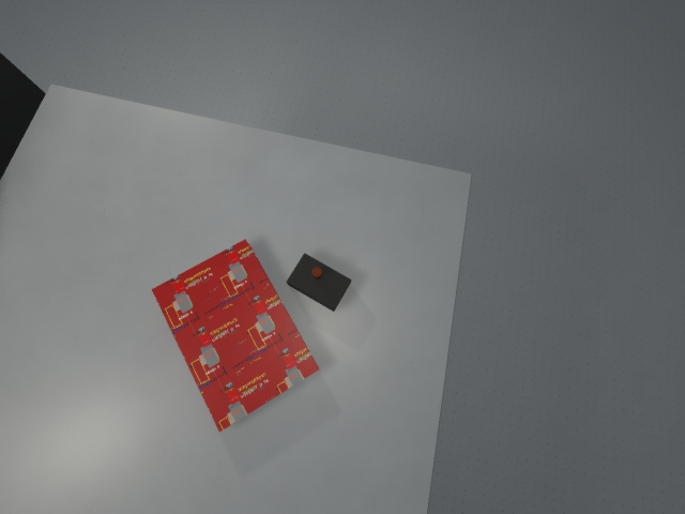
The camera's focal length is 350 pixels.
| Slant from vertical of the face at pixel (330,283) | 90 deg |
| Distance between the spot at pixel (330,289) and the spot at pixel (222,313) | 0.13m |
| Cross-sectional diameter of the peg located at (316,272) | 0.01m |
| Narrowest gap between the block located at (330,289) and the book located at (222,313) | 0.02m |
